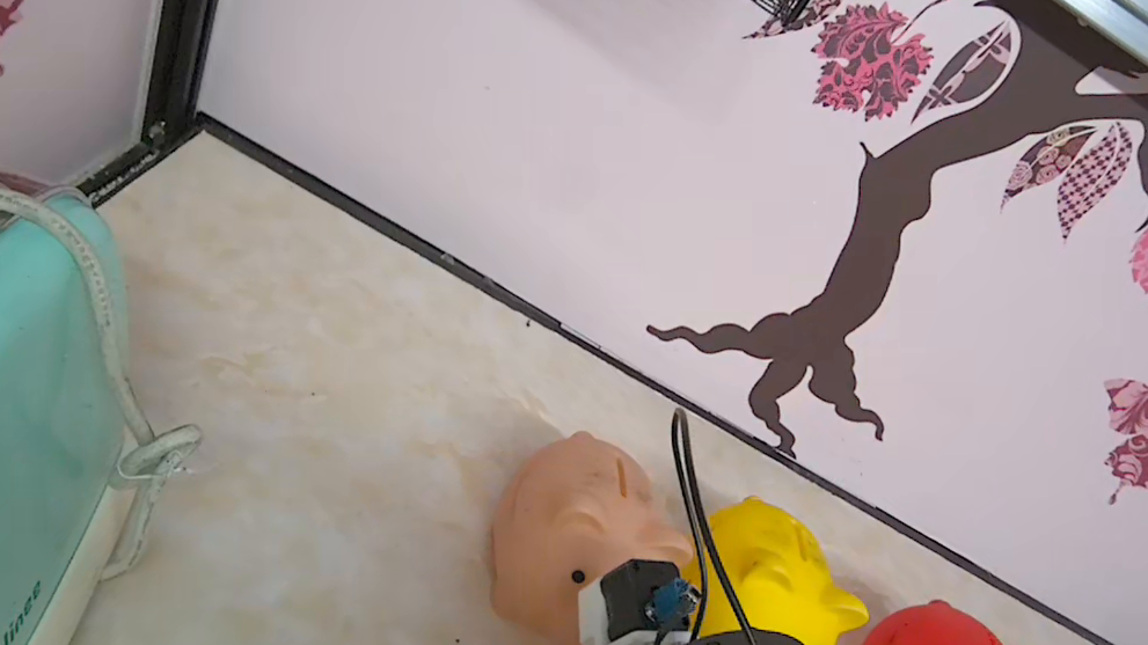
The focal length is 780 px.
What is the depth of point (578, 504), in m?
0.427
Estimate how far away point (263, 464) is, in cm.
47.6
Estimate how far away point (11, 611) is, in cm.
28.9
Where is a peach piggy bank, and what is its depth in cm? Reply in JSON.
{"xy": [579, 518], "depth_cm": 42.2}
